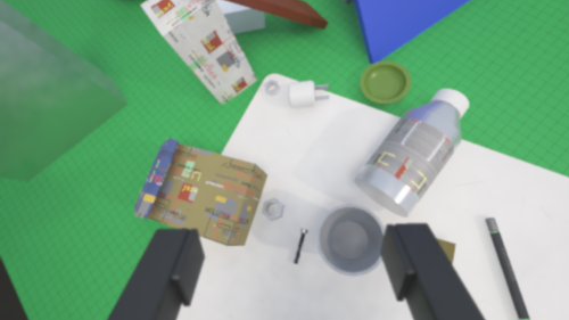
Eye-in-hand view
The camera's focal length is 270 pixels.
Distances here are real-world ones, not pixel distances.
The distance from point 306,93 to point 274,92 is 4.6 cm.
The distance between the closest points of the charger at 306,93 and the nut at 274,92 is 1.4 cm.
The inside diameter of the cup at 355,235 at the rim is 4.9 cm.
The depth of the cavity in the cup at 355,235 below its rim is 4.3 cm.
